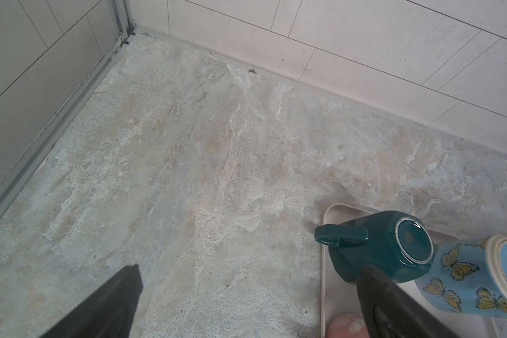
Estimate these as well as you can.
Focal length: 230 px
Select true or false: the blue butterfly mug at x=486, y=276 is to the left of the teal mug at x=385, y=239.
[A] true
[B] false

[B] false

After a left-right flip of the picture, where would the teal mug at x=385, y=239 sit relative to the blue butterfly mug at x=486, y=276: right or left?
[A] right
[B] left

[A] right

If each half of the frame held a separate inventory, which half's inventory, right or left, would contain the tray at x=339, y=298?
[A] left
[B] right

[B] right

